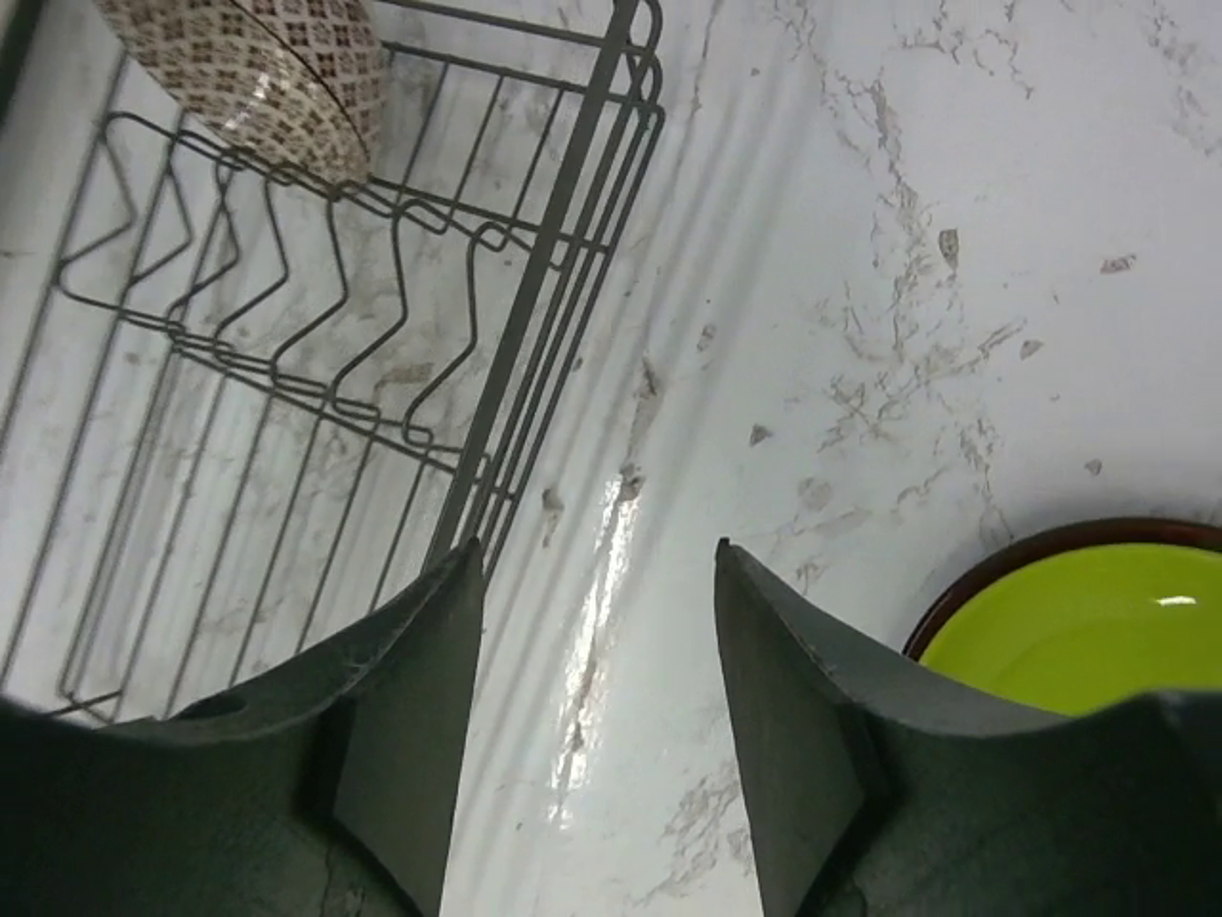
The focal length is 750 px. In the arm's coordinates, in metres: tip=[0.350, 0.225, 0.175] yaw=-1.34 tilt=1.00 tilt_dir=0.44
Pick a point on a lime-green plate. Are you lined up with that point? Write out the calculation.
Lime-green plate: pixel (1083, 629)
Going straight down, the gripper lands at: (727, 549)
Gap right in the picture ~ 0.121 m
Gap up in the picture ~ -0.027 m
Picture right, in the arm's axes = (cos(yaw), sin(yaw)) = (cos(-1.34), sin(-1.34)) = (0.229, -0.973)
Picture up, in the arm's axes = (-sin(yaw), cos(yaw)) = (0.973, 0.229)
Move = gap right * picture right + gap up * picture up = 0.121 * (0.229, -0.973) + (-0.027) * (0.973, 0.229) = (0.001, -0.124) m
Target = tip + move = (0.350, 0.225) + (0.001, -0.124) = (0.351, 0.101) m
Length of the move = sqrt(0.001**2 + (-0.124)**2) = 0.124 m
Lined up (within 0.02 m)? 0.124 >= 0.02, so no
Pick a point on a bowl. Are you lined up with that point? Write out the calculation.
Bowl: pixel (281, 75)
Going straight down, the gripper lands at: (727, 549)
Gap right in the picture ~ -0.137 m
Gap up in the picture ~ 0.170 m
Picture right, in the arm's axes = (cos(yaw), sin(yaw)) = (cos(-1.34), sin(-1.34)) = (0.229, -0.973)
Picture up, in the arm's axes = (-sin(yaw), cos(yaw)) = (0.973, 0.229)
Move = gap right * picture right + gap up * picture up = -0.137 * (0.229, -0.973) + 0.170 * (0.973, 0.229) = (0.134, 0.172) m
Target = tip + move = (0.350, 0.225) + (0.134, 0.172) = (0.484, 0.397) m
Length of the move = sqrt(0.134**2 + 0.172**2) = 0.218 m
Lined up (within 0.02 m)? 0.218 >= 0.02, so no
